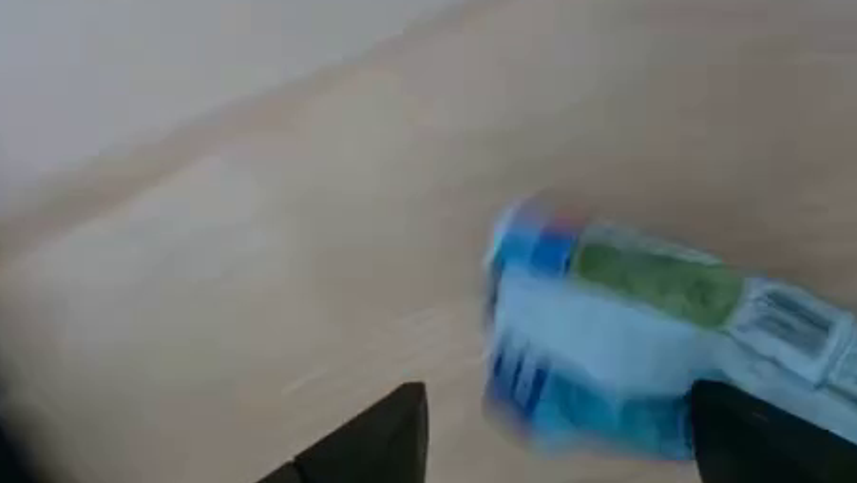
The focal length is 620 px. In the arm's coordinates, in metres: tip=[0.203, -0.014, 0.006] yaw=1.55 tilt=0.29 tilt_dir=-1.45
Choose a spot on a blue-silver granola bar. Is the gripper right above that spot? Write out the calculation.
Blue-silver granola bar: pixel (628, 331)
Where the gripper would land: (560, 387)
Error right in the image ≈ 0.012 m
Error up in the image ≈ 0.013 m
Image right, in the arm's axes = (cos(yaw), sin(yaw)) = (cos(1.55), sin(1.55)) = (0.021, 1.000)
Image up, in the arm's axes = (-sin(yaw), cos(yaw)) = (-1.000, 0.021)
Move = error right × image right + error up × image up = 0.012 × (0.021, 1.000) + 0.013 × (-1.000, 0.021) = (-0.013, 0.012) m
Target = tip + move = (0.203, -0.014) + (-0.013, 0.012) = (0.190, -0.002) m
Distance to move = √((-0.013)² + 0.012²) = 0.018 m
Lined up (within 0.02 m)? 0.018 < 0.02, so yes
